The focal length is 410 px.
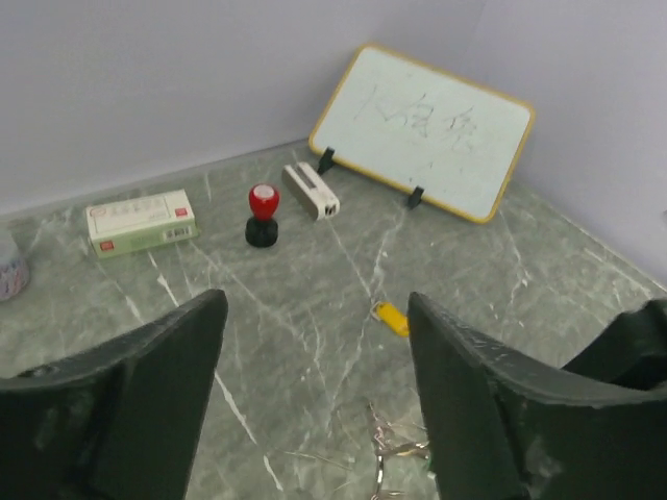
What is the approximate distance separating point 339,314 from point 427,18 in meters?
0.538

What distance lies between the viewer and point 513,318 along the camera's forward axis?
1.648 feet

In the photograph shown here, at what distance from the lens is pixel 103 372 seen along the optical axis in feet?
0.253

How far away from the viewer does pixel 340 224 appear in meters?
0.565

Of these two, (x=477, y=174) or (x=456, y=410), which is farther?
(x=477, y=174)

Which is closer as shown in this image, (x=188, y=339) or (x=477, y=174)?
(x=188, y=339)

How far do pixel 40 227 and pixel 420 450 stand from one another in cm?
48.4

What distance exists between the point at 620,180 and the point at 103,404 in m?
0.770

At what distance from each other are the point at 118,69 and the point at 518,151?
0.550m

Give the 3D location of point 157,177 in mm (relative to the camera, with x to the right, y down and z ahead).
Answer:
(-250, -108, 581)

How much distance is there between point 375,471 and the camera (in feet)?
1.163

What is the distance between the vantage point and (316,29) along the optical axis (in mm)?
587

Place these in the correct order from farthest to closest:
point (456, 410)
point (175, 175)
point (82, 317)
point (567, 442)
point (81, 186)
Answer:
1. point (175, 175)
2. point (81, 186)
3. point (82, 317)
4. point (456, 410)
5. point (567, 442)

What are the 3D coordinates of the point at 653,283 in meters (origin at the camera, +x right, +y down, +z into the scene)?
(0.476, 0.046, 0.597)

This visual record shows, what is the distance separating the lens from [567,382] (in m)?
0.079

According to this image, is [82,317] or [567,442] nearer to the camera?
[567,442]

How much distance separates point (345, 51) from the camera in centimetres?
64.5

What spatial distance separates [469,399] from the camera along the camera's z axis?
9.7 centimetres

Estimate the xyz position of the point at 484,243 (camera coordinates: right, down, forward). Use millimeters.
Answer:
(220, -14, 590)

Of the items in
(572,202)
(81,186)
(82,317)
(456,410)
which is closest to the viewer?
(456,410)

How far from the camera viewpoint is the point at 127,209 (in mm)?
466

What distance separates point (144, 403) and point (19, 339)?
15.20 inches

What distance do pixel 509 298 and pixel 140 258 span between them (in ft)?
1.496
